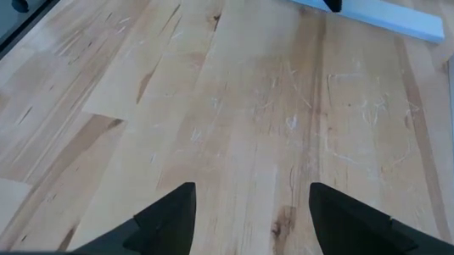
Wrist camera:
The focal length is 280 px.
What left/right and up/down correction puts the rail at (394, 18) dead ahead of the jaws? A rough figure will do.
Right: 206 millimetres; up: 94 millimetres
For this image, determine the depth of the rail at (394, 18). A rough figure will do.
365 millimetres
